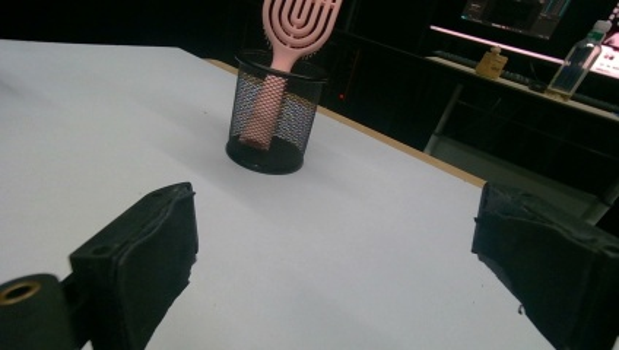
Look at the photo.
What depth would a depth sensor at the camera report for the point at (139, 67)? Use centimeters.
Looks like 48.5 cm.
How far does the camera sit from the point at (283, 302)? Use centimeters.
18.6 cm, roughly.
Tell me: the point at (123, 204) or the point at (361, 330), which is nearer the camera?
The point at (361, 330), I think.
Can you estimate how far the point at (324, 261) is from the point at (123, 204)? Use centimeters.
My estimate is 14.7 cm.
Distance from camera: which is greater, the point at (594, 212) or the point at (324, 261)?
The point at (594, 212), by depth.
So how far away from us is the point at (158, 264) in this picture? Use centimeters.
I'd say 6.7 cm.
Based on this photo, what's the distance between the point at (283, 302) and the point at (139, 67)? Use centimeters.
Estimated: 45.6 cm.
